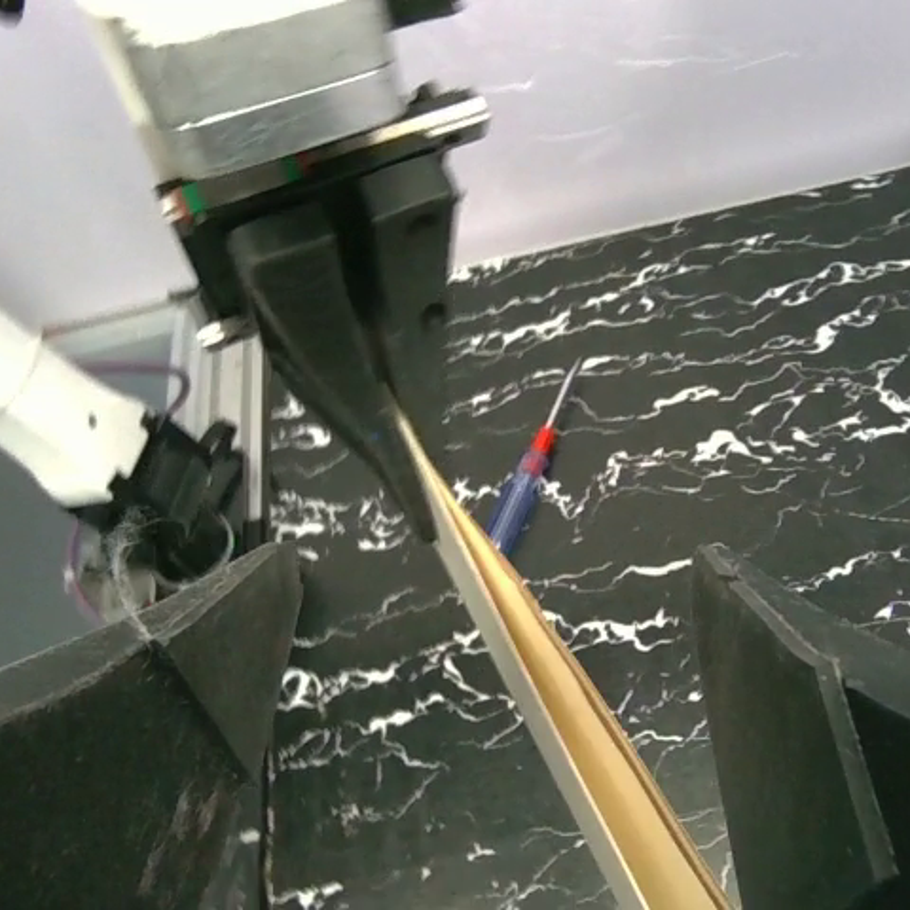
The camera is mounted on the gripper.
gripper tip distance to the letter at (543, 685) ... 6.5 cm
